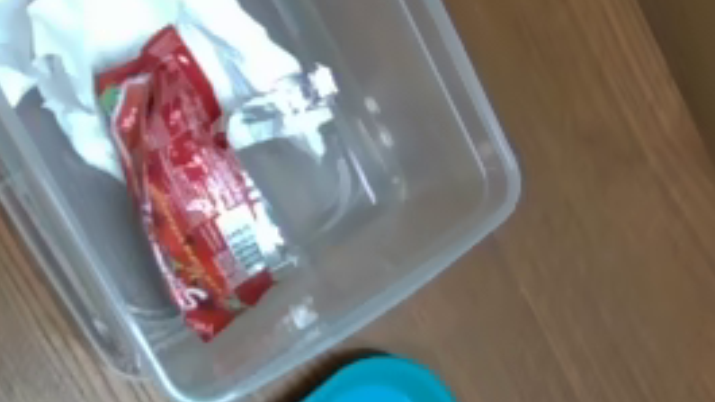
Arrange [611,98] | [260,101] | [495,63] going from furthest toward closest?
[611,98] → [495,63] → [260,101]

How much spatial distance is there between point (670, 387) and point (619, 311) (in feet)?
0.197

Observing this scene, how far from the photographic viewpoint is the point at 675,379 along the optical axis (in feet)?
1.887

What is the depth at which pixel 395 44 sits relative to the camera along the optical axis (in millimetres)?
415

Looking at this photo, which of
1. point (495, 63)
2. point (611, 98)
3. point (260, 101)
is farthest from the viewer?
point (611, 98)

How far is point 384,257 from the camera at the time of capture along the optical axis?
0.414 m

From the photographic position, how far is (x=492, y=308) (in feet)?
1.697

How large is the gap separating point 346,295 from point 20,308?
152mm

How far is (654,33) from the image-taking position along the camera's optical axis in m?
0.597

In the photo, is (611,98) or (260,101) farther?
(611,98)

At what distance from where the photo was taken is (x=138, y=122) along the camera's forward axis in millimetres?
385

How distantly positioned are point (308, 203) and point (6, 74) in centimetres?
16.7

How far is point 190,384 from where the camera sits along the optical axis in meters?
0.343

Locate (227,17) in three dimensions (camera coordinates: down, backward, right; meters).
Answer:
(-0.080, -0.394, -0.058)

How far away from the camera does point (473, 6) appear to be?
53.5 centimetres

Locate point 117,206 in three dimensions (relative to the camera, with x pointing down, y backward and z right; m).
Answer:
(0.002, -0.414, -0.116)

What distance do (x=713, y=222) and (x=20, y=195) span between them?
1.405ft

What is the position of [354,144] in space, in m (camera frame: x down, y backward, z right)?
(-0.029, -0.479, -0.004)

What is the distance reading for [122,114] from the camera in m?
0.385

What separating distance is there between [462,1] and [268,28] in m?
0.123

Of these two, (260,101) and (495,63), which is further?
(495,63)

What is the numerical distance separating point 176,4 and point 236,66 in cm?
3.8
